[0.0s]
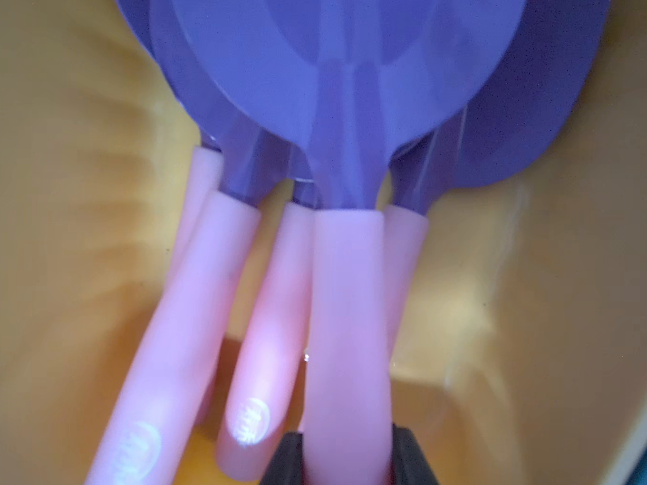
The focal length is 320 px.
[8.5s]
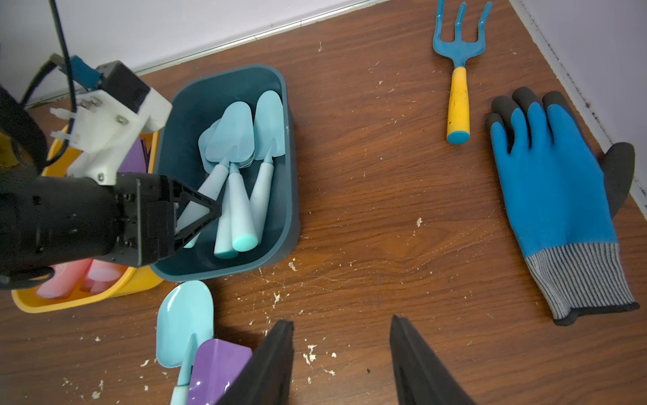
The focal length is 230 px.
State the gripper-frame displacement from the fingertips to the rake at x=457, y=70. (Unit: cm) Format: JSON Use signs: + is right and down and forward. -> {"right_cm": 16.7, "down_cm": -10.1, "forward_cm": 30.0}
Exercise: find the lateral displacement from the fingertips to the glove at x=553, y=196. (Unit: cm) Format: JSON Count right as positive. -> {"right_cm": 23.4}
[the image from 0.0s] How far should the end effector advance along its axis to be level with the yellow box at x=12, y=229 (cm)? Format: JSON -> {"estimate_cm": 1.9}
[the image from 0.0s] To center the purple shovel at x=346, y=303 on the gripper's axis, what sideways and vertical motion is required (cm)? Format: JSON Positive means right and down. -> {"right_cm": -0.2, "down_cm": -4.6}
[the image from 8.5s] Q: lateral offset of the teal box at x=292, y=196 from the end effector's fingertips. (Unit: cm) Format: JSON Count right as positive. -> {"right_cm": -4.7}
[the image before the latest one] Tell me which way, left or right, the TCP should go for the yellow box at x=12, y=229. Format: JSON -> {"estimate": "left"}
